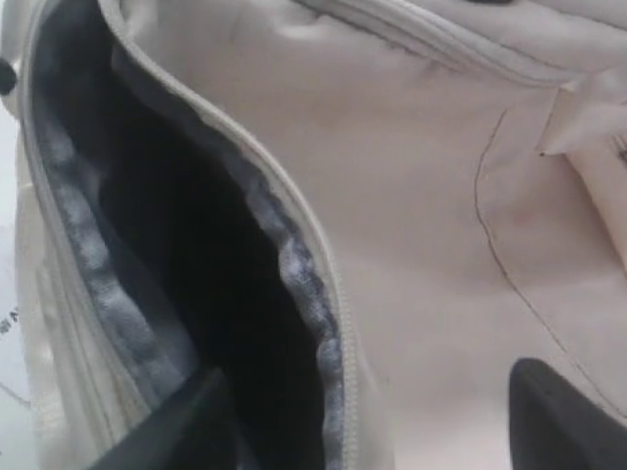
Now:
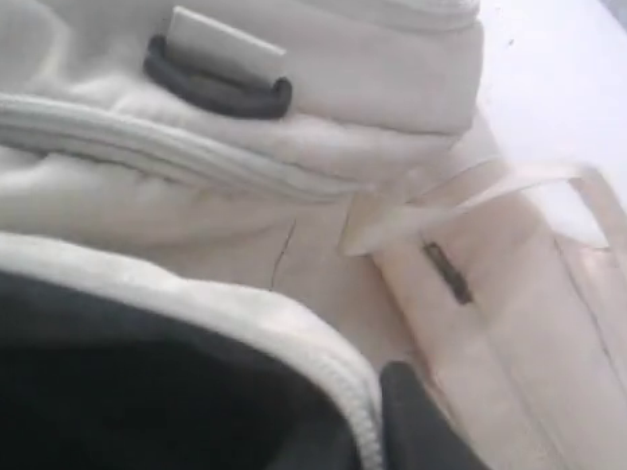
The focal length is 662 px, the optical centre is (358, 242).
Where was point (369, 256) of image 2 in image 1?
[567, 158]
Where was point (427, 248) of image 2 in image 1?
[622, 154]
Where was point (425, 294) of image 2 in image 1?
[620, 195]
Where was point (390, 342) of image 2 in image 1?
[585, 238]
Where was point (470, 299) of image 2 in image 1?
out of view
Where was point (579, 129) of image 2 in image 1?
out of view
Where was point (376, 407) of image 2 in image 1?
moved
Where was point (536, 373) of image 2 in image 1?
out of view
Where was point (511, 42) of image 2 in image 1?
out of view
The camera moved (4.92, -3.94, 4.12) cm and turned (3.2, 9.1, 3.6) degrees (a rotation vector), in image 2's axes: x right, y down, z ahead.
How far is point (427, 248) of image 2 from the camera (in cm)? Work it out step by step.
Match in image 1: (622, 154)
Lens distortion: small
Without the rotation = (622, 154) rotated by (-3.2, -9.1, -3.6) degrees = (501, 182)
Parallax in x = 501 - 427 = 74 px
Pixels from centre = 501 - 358 = 143 px
Depth = (focal length × move right - pixels from centre × move ahead) / parallax = (662 × 4.92 - 143 × 4.12) / 74 = (3257.04 - 589.16) / 74 = 2667.88 / 74 = 36.1 cm
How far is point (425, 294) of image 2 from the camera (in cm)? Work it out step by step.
Match in image 1: (620, 195)
Lens distortion: small
Without the rotation = (620, 195) rotated by (-3.2, -9.1, -3.6) degrees = (502, 221)
Parallax in x = 502 - 425 = 77 px
Pixels from centre = 502 - 358 = 144 px
Depth = (focal length × move right - pixels from centre × move ahead) / parallax = (662 × 4.92 - 144 × 4.12) / 77 = (3257.04 - 593.28) / 77 = 2663.76 / 77 = 34.6 cm
